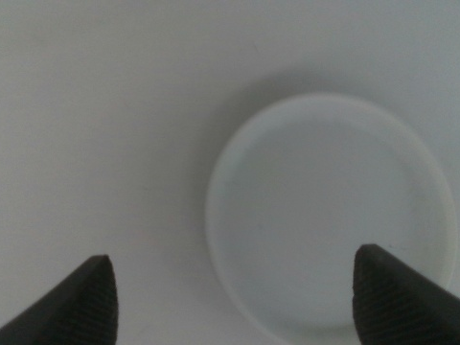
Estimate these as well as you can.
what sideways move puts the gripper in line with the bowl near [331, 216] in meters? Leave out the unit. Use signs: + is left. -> -0.078
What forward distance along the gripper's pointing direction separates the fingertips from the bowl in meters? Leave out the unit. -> 0.201
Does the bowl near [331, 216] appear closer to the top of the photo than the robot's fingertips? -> yes
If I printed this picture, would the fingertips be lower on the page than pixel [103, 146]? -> yes
